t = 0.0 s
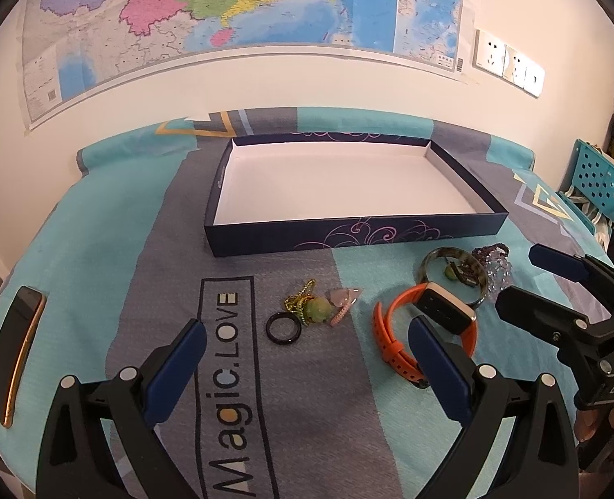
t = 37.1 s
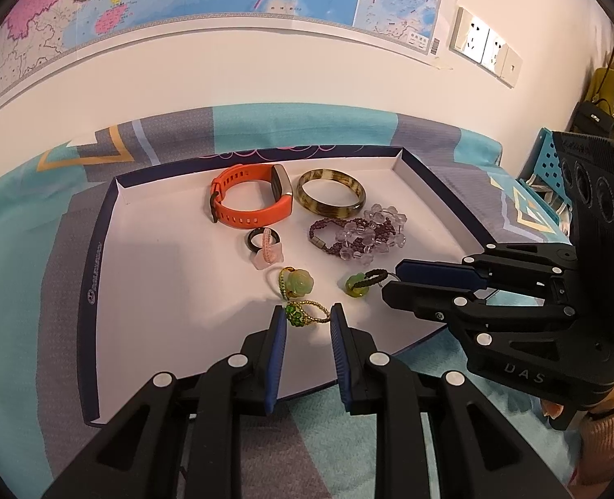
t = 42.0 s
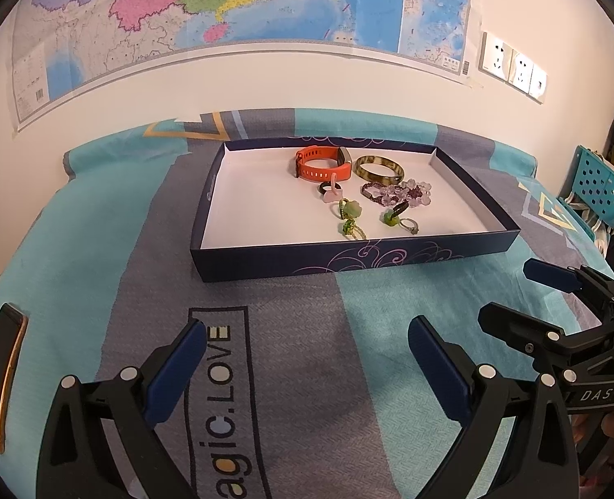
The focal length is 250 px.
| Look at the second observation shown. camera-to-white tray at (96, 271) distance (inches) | 4.4 |
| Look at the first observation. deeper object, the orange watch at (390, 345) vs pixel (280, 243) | pixel (280, 243) |
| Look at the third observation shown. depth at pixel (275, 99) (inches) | 12.9 |
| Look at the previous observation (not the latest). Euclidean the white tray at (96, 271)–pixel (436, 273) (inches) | 8.1 |
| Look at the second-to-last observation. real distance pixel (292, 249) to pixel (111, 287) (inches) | 5.0 |
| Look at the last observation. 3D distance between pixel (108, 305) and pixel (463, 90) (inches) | 22.9 |
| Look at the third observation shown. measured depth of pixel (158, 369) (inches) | 2.6 |
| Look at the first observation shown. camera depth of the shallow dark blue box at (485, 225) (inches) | 8.2 |
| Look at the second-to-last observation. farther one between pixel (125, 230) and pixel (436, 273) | pixel (125, 230) |
